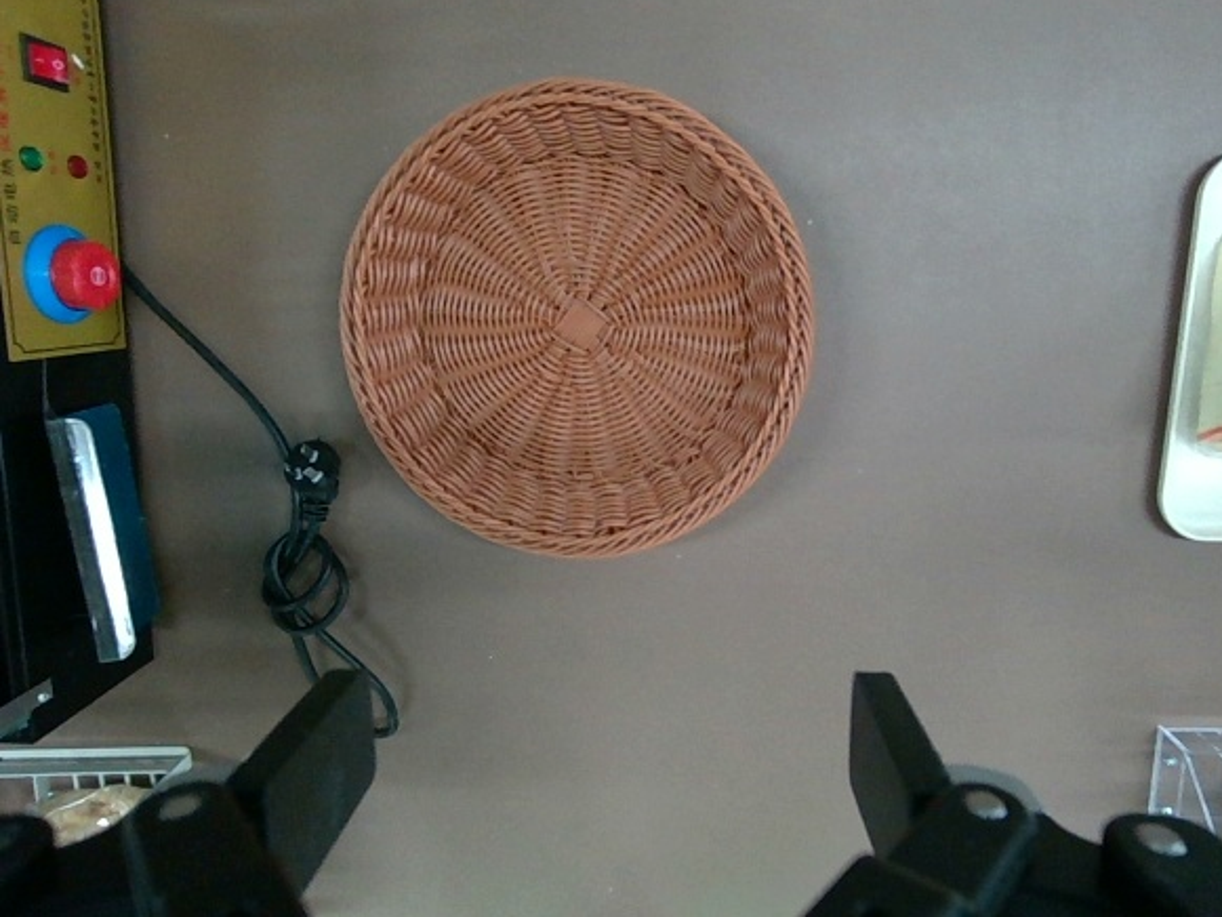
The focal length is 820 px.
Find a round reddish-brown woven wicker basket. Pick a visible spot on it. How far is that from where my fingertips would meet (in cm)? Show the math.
Where the fingertips would meet: pixel (618, 684), depth ~ 16.3 cm
Round reddish-brown woven wicker basket: pixel (577, 301), depth ~ 54.2 cm
Ahead = object depth - fingertip depth = 54.2 - 16.3 = 37.9 cm
Right of the fingertips ~ -5.5 cm
Down from the fingertips ~ -13.3 cm
Straight-line distance = sqrt(ahead**2 + right**2 + down**2) = sqrt(37.9**2 + (-5.5)**2 + (-13.3)**2) = 40.5 cm
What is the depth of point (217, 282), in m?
0.55
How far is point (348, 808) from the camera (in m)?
0.14
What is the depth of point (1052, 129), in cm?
52.9
